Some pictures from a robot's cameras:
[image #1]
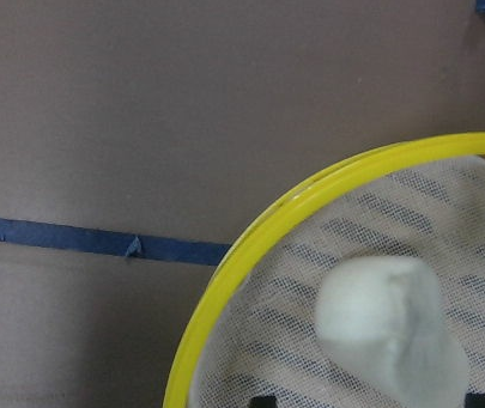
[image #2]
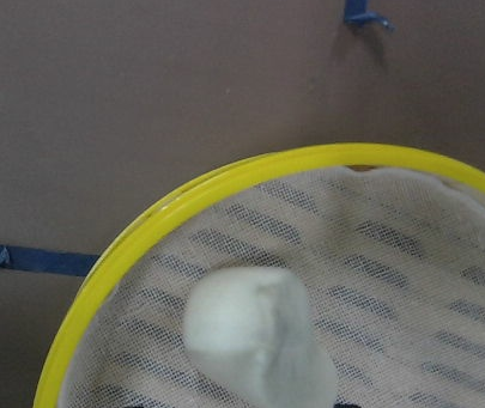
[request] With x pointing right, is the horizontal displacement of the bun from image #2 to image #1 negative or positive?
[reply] Positive.
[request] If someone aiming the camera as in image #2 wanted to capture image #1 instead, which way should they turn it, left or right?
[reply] Left.
